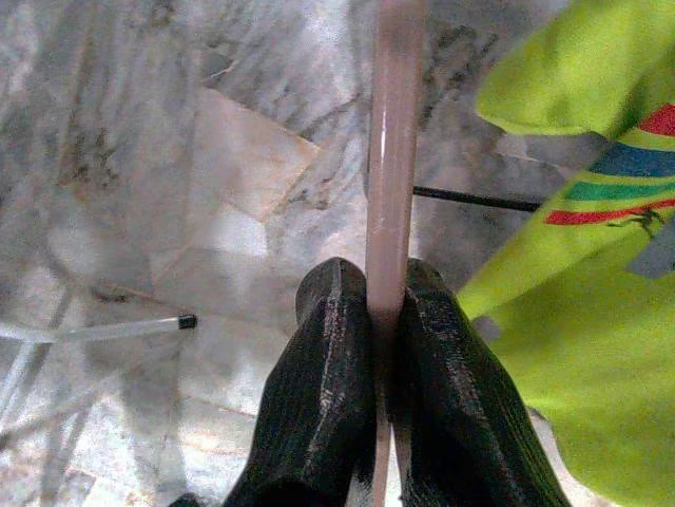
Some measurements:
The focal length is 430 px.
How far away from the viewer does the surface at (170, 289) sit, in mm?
797 millimetres.
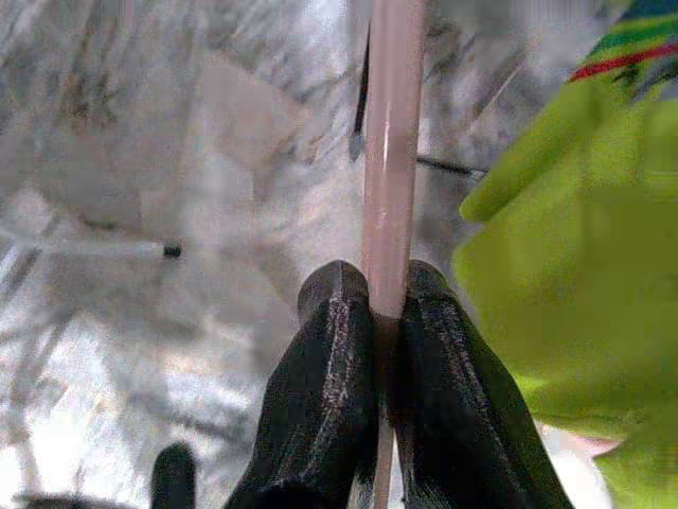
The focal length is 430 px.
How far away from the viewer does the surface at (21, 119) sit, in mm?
921 millimetres.
